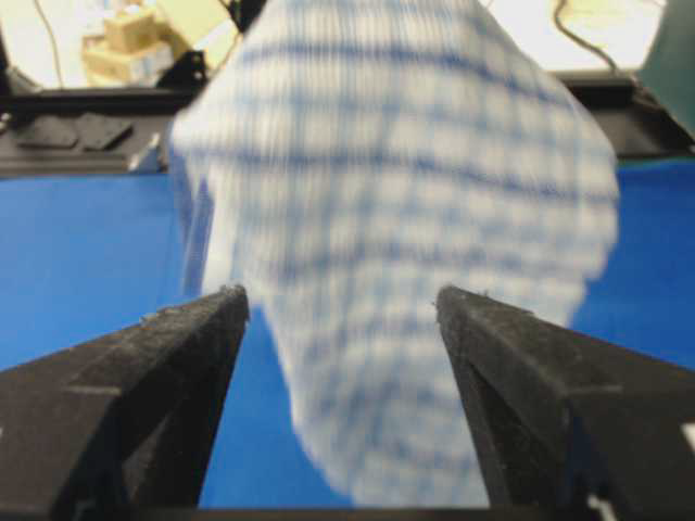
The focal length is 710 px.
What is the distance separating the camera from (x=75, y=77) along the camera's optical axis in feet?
8.593

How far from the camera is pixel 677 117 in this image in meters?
0.738

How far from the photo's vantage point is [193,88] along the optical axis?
31.05 inches

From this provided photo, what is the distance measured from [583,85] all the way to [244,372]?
546 millimetres

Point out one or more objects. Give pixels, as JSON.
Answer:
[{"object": "towel", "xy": [403, 217]}]

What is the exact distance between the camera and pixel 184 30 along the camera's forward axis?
8.380 ft

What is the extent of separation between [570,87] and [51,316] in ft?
1.957

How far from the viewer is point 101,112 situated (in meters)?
0.779

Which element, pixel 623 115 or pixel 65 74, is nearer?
pixel 623 115

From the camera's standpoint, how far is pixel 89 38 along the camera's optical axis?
2636mm

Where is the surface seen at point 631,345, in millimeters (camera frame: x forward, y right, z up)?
(490, 200, -52)

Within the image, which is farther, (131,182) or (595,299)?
(131,182)

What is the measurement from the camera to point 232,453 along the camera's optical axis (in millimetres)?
416

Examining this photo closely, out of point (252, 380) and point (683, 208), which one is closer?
point (252, 380)

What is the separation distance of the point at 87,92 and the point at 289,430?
20.58 inches

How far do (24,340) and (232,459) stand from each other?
0.602ft

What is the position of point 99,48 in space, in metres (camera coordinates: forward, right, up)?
(2.564, -0.889, 0.811)

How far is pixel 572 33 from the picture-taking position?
39.41 inches
